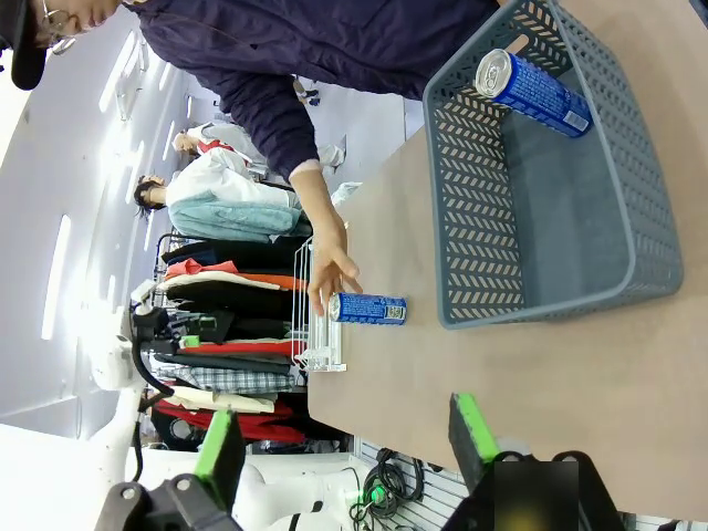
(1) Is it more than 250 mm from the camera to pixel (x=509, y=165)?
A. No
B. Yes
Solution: B. Yes
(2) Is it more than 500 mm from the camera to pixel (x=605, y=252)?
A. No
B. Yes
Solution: A. No
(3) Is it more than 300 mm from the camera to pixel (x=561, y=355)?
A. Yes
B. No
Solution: A. Yes
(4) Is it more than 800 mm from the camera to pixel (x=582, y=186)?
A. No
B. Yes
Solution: A. No
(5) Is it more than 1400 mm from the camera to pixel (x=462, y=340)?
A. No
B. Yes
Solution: A. No
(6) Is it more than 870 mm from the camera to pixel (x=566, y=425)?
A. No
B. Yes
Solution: A. No
